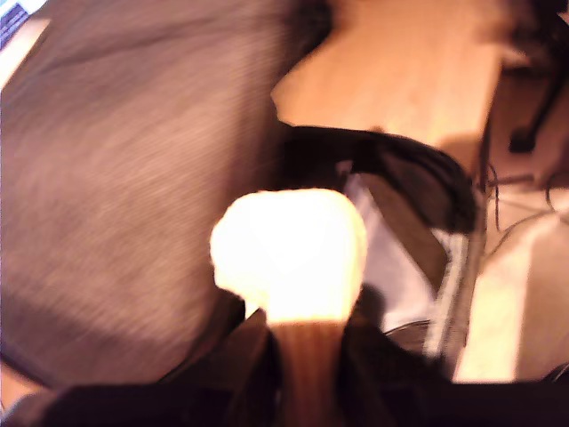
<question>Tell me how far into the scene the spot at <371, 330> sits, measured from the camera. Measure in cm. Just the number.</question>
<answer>10.2</answer>
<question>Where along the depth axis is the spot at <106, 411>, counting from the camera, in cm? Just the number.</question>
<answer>5.4</answer>
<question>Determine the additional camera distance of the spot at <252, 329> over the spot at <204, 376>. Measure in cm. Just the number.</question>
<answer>2.2</answer>
